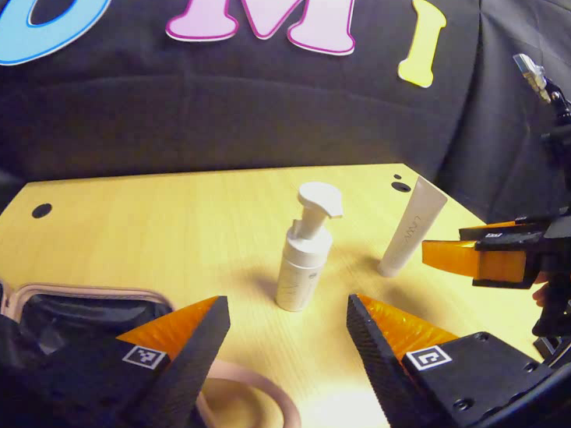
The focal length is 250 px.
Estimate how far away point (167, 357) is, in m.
0.065
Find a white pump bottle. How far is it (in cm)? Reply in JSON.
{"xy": [308, 235], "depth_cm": 22.2}
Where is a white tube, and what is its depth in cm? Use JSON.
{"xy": [426, 203], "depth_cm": 27.7}
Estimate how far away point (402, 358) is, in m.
0.069
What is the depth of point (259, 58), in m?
0.397
